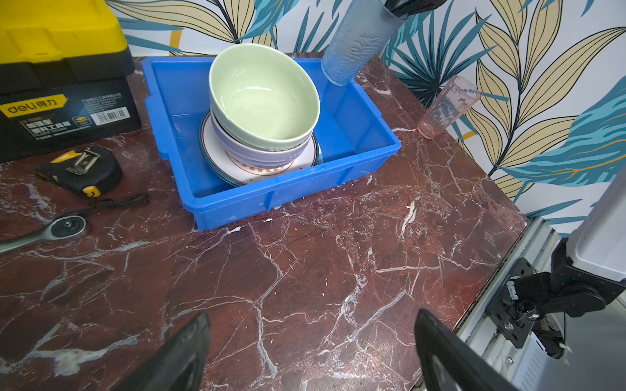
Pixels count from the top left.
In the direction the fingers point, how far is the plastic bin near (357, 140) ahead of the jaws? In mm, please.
Approx. 416 mm.
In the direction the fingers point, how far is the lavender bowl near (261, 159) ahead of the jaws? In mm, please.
Approx. 234 mm.
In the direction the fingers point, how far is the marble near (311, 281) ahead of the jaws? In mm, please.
Approx. 180 mm.
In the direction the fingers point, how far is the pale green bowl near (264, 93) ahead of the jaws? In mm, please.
Approx. 337 mm.
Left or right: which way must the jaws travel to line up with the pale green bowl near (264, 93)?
I'm going with left.
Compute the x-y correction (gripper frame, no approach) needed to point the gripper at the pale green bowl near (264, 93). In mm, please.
It's 76 mm left and 66 mm up.
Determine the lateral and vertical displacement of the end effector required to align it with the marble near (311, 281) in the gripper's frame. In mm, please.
The gripper should go 1 mm right and 171 mm down.
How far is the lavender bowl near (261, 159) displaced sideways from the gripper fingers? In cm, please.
Looks like 6.8 cm left.
